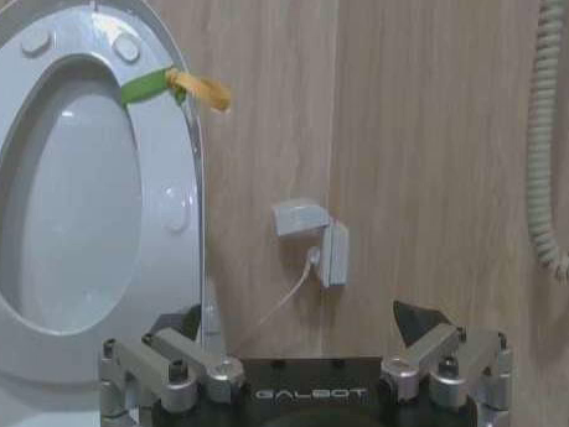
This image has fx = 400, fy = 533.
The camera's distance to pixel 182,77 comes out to 0.576 m.
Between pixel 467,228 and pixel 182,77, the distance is 0.410 m.
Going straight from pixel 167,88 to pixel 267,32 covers 0.400 m.
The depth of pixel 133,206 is 0.627 m.
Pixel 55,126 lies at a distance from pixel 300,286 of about 0.605 m.
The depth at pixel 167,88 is 0.595 m.
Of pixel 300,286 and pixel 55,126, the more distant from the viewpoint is pixel 300,286.
